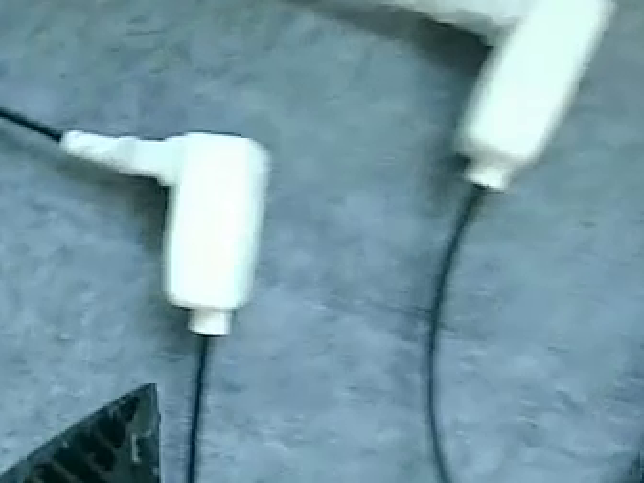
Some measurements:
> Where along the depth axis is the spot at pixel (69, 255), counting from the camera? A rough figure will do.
Approximately 10 in.
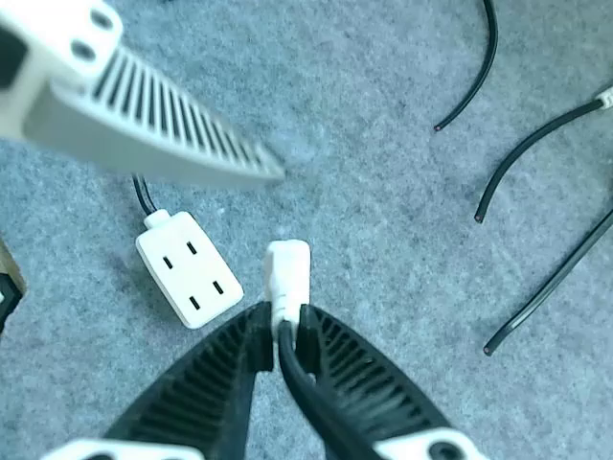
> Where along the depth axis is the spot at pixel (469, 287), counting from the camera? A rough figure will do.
Approximately 9 in.
